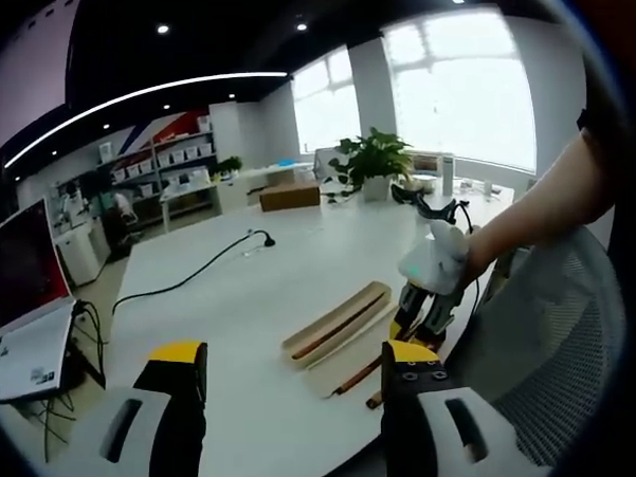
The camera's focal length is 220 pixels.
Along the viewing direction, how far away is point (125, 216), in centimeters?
316.6 centimeters
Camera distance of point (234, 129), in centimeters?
519.0 centimeters
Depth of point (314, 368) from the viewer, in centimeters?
29.8 centimeters
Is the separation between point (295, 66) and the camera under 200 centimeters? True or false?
False
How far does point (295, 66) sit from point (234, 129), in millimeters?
2451 millimeters
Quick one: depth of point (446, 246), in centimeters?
19.8 centimeters
